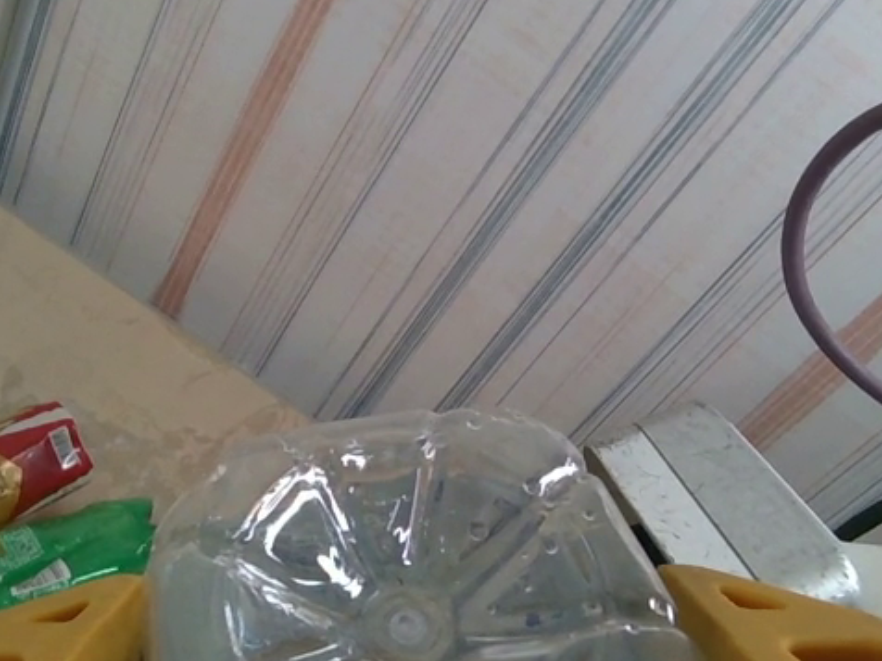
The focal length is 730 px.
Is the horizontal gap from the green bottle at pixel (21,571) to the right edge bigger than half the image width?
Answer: Yes
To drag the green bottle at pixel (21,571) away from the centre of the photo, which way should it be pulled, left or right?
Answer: Left
